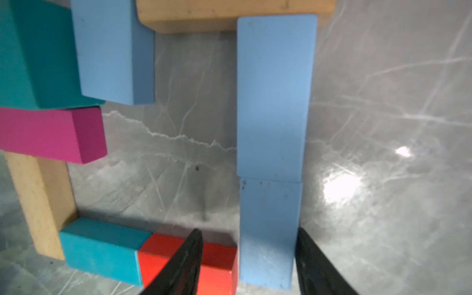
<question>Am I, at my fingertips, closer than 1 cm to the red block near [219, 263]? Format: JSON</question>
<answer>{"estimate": false}</answer>
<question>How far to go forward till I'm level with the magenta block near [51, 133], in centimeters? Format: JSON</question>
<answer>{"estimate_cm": 2}</answer>
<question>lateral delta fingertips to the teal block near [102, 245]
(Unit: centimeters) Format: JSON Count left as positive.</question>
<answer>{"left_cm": 9}</answer>
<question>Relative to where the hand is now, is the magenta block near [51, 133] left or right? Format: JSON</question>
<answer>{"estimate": "left"}</answer>
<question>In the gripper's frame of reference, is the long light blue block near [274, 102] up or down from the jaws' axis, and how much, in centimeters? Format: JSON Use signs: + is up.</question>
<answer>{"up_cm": 7}</answer>
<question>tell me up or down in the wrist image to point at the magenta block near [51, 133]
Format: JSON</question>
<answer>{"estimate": "up"}</answer>
